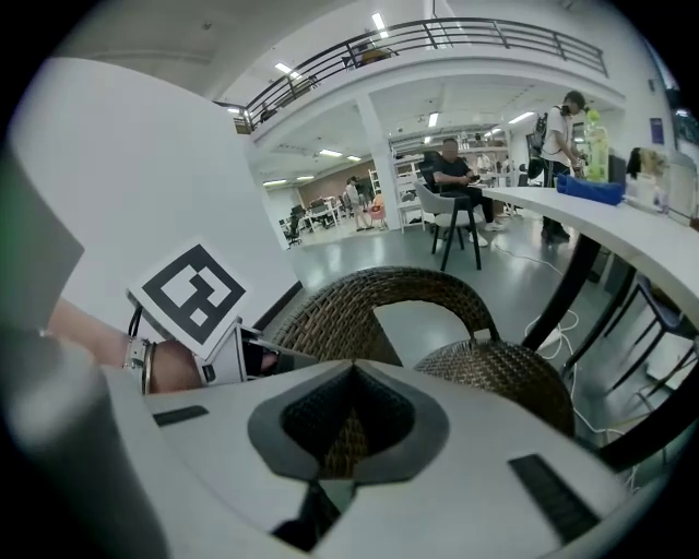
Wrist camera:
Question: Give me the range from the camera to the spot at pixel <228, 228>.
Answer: Looks like 3.6 feet.

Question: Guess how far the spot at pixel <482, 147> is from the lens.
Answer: The spot at pixel <482, 147> sits about 5.7 feet away.

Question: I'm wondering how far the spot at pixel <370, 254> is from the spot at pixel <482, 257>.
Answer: Approximately 4.4 feet.

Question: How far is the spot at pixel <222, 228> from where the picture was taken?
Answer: The camera is 3.5 feet from the spot at pixel <222, 228>.

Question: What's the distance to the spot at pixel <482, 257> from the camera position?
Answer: Close to 4.5 feet.

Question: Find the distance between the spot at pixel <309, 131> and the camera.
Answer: Maybe 9.6 feet.

